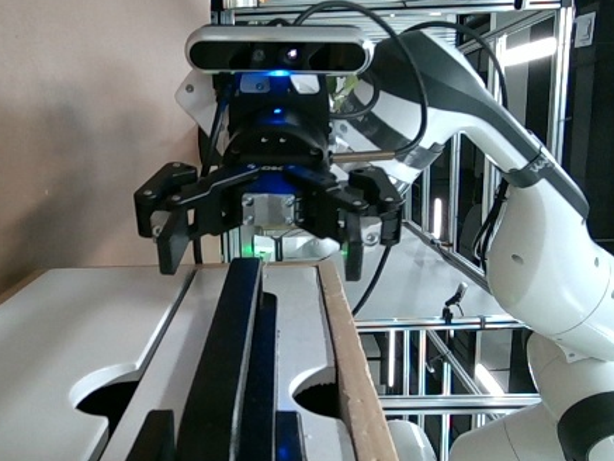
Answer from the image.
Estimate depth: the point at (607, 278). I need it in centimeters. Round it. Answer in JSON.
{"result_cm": 54}
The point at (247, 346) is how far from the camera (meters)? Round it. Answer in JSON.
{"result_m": 0.17}
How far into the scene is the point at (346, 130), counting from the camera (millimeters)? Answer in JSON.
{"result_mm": 488}
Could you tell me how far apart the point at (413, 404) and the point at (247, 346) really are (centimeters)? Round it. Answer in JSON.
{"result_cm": 144}
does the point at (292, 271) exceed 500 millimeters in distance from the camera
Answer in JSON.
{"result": false}
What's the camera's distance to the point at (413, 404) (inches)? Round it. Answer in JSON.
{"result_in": 59}
